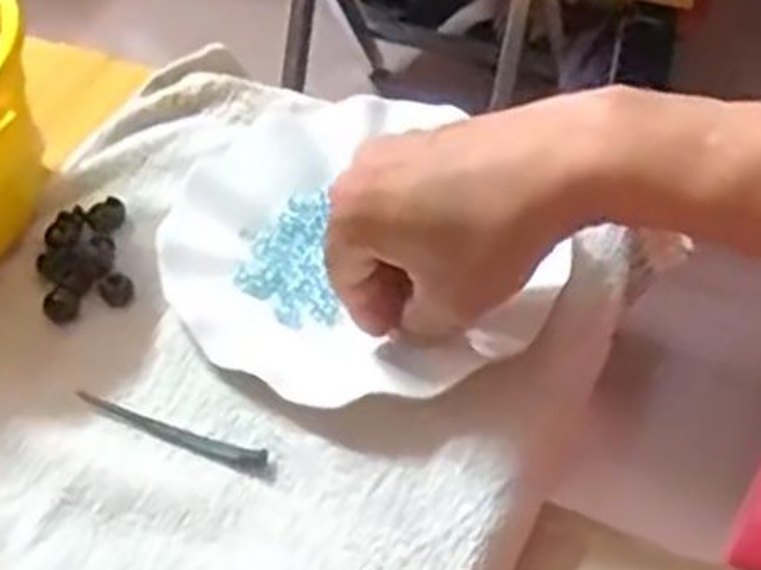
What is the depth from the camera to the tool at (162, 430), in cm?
47.7
